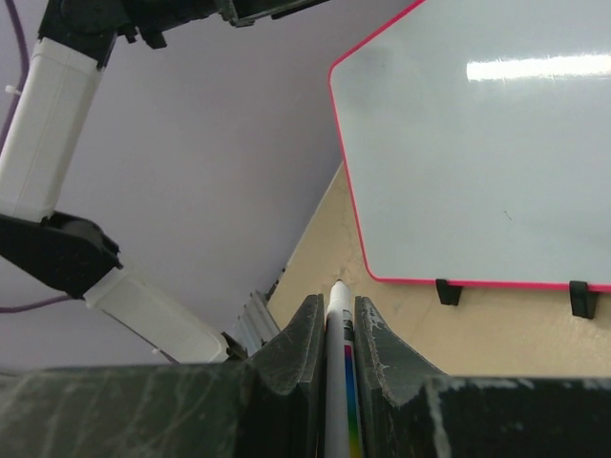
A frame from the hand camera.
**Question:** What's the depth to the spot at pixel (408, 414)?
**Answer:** 1.7 inches

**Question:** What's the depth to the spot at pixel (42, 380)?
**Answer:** 1.4 inches

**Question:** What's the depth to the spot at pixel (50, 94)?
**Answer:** 16.9 inches

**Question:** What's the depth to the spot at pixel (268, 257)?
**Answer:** 35.7 inches

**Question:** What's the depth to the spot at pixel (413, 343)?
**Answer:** 19.4 inches

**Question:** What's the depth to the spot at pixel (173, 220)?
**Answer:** 31.9 inches

